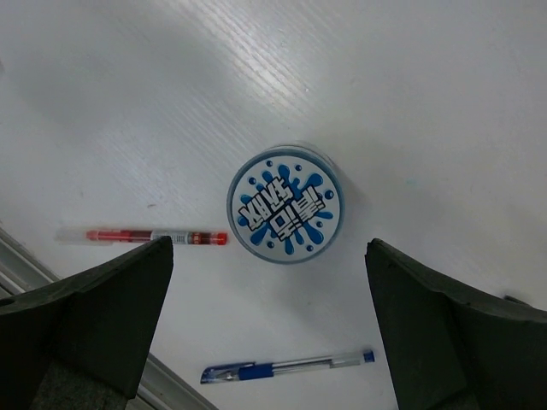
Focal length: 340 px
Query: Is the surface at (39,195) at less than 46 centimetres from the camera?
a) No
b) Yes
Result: b)
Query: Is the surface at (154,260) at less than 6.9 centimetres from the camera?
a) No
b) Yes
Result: a)
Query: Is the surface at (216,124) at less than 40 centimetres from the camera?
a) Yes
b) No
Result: a)
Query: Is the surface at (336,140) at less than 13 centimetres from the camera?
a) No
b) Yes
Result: a)
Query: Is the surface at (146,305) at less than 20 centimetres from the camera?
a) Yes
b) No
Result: a)
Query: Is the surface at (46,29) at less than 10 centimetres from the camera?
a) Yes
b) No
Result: b)
